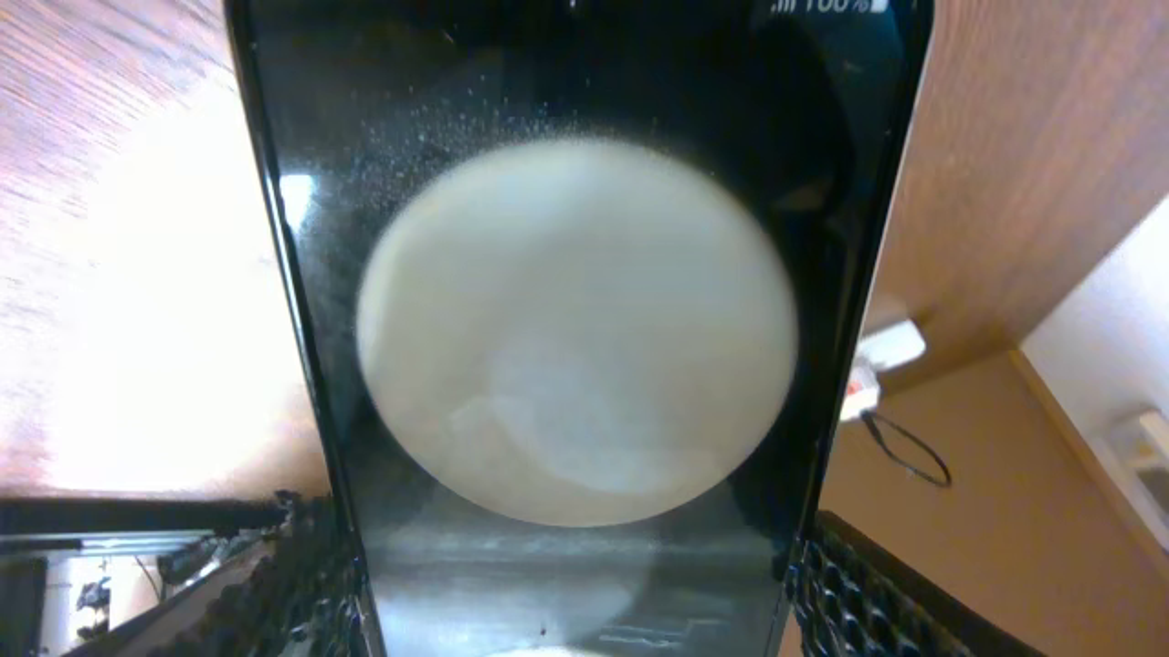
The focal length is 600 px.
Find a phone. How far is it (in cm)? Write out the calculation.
Pixel: (576, 329)
Edges: (296, 328), (859, 328)
Size in pixels = 859 - 296 = 563 px
Real size: about 7.1 cm
Distance = focal length * real size / size in pixels = 600 * 7.1 / 563 = 7.6 cm
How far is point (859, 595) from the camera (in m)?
0.076
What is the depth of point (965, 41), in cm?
23.0
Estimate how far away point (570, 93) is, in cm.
6.4
